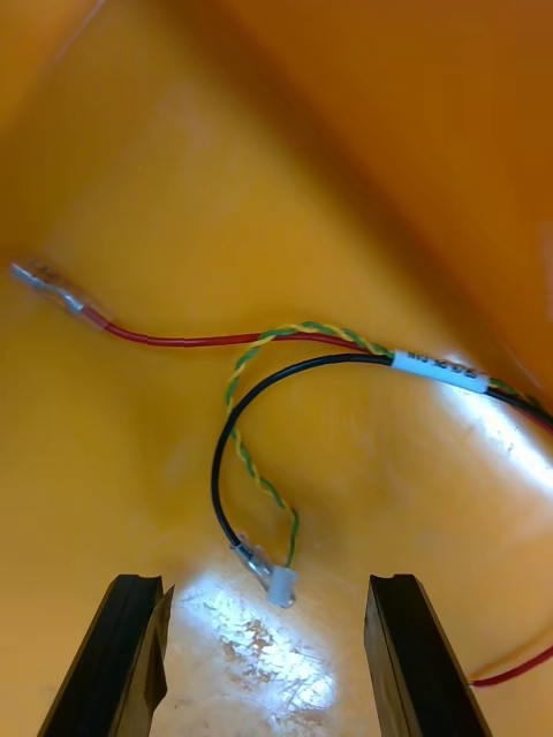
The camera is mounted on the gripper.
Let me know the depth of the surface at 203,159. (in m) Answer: Roughly 0.094 m.
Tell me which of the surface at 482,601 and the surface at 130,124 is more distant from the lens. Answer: The surface at 482,601 sits farther back.
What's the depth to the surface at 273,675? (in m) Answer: It's roughly 0.132 m from the lens.
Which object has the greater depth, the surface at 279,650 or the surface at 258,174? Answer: Probably the surface at 279,650.
